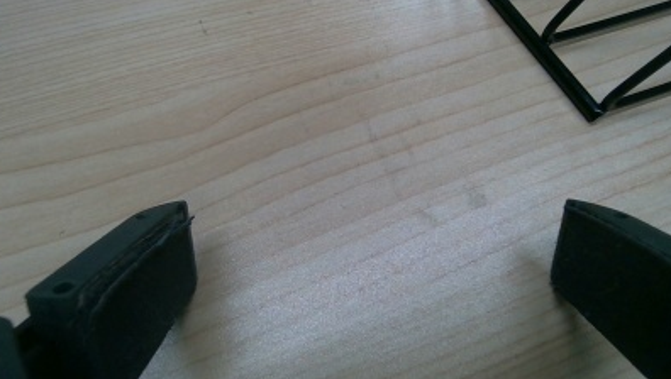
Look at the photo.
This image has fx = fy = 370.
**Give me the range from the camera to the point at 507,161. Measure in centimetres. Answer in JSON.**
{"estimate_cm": 12.0}

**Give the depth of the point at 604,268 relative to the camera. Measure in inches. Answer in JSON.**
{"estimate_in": 2.8}

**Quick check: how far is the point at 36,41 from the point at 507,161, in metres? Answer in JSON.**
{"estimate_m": 0.182}

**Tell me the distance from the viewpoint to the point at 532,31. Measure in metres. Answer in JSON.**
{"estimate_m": 0.141}

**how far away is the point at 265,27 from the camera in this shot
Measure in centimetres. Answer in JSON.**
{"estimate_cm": 14.6}

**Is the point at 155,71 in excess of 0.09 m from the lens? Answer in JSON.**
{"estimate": true}

